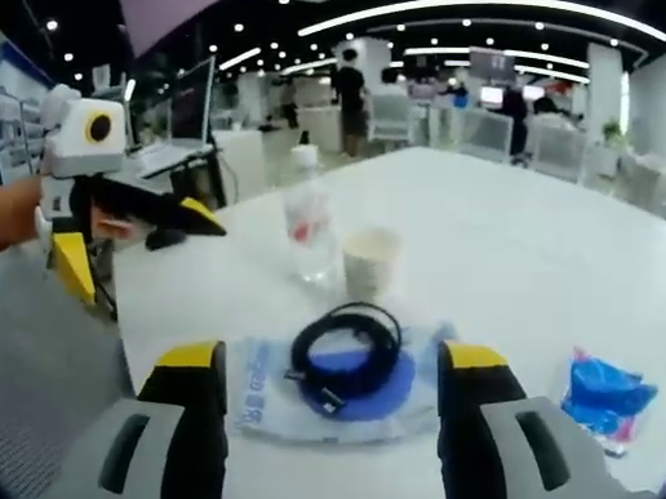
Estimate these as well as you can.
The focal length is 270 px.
<question>How much is the distance from the spot at (440, 225) to the spot at (229, 94) (inches)? Return JSON.</question>
<answer>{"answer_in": 216.5}</answer>
<question>how about the spot at (229, 94), is it farther than 100 inches from the camera
Return JSON.</question>
<answer>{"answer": true}</answer>
<question>How far does the camera sit from the spot at (247, 152) (inches)? Return JSON.</question>
<answer>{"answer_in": 75.6}</answer>
<question>how far away is the spot at (440, 225) from the camera in this shot
Use inches. Return JSON.</question>
<answer>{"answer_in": 19.2}</answer>
<question>Is the spot at (256, 373) farther from the camera than the spot at (491, 74)? Return JSON.</question>
<answer>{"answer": false}</answer>
<question>Camera-to-spot at (364, 413) range (inches)? Return JSON.</question>
<answer>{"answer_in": 7.7}</answer>
<question>What's the 3D distance the spot at (491, 74) to the spot at (364, 413) (inches)? Return JSON.</question>
<answer>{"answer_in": 135.6}</answer>
<question>From the viewpoint of this shot, is the spot at (385, 320) under 27 inches away? Return JSON.</question>
<answer>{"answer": true}</answer>
